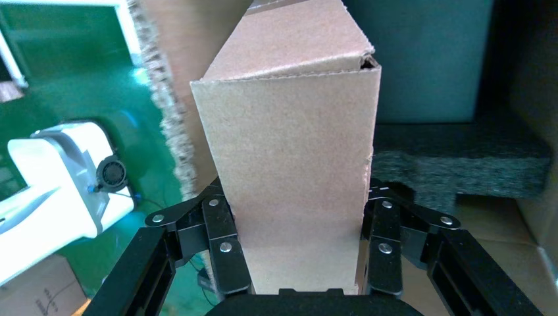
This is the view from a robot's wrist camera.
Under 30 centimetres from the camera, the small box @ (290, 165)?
yes
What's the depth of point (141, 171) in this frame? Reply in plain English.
Estimated at 164.5 centimetres.
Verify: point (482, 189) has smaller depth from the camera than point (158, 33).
no
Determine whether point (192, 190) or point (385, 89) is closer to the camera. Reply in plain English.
The closer one is point (192, 190).
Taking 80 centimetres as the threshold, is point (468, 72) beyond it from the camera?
no
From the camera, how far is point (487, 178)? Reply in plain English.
27.5 centimetres from the camera.
